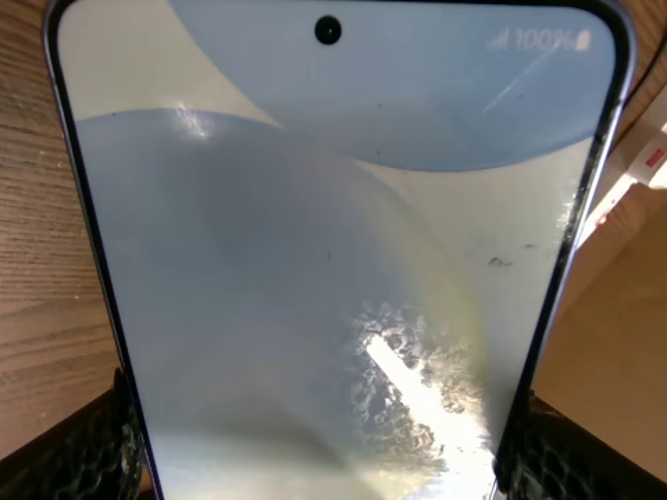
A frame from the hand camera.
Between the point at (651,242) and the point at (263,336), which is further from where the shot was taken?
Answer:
The point at (651,242)
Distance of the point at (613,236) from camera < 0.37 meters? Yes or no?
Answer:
No
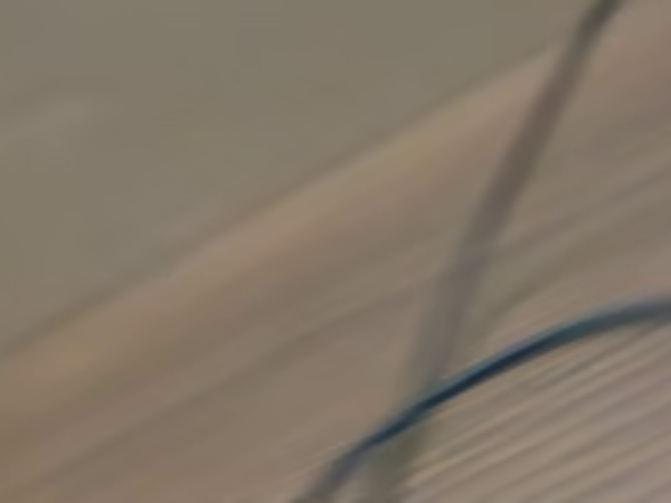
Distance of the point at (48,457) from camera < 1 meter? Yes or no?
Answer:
Yes
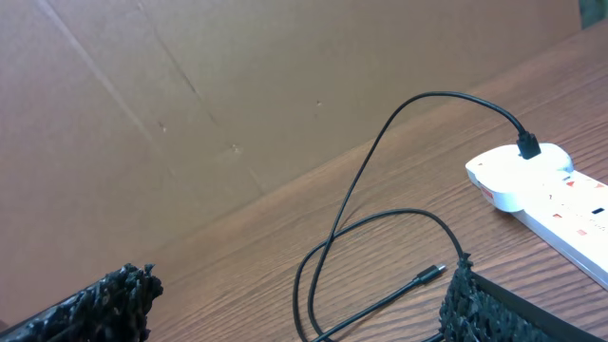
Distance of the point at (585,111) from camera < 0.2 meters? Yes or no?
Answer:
No
